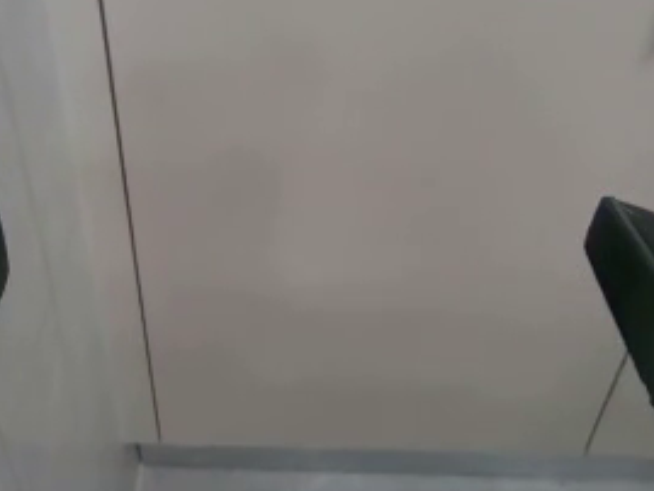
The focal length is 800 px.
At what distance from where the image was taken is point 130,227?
0.508m

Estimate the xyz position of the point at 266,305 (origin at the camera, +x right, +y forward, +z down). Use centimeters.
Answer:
(-4.5, 56.0, 4.2)

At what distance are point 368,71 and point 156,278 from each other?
202 millimetres

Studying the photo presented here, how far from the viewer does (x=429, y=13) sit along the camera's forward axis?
43.8 centimetres

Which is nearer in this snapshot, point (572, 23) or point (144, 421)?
point (572, 23)

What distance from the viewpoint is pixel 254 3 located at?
1.388ft

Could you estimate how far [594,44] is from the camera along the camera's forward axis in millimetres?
459

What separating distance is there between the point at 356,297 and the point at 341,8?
0.211 m

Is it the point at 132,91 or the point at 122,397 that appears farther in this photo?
the point at 122,397

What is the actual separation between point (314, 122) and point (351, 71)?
0.038 metres

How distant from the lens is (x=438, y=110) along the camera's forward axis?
0.476 m

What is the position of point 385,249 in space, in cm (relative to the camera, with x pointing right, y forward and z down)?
(3.7, 53.8, 0.3)

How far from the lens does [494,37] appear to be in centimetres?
45.0

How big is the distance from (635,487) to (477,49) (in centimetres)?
56.0

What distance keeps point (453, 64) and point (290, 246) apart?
0.515 feet

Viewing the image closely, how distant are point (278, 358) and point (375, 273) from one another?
106 millimetres

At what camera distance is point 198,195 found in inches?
19.57

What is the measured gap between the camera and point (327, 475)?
804 mm

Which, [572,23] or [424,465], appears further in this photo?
[424,465]

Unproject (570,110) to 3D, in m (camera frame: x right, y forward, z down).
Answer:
(0.141, 0.484, -0.079)

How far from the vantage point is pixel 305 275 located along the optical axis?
54.7 cm
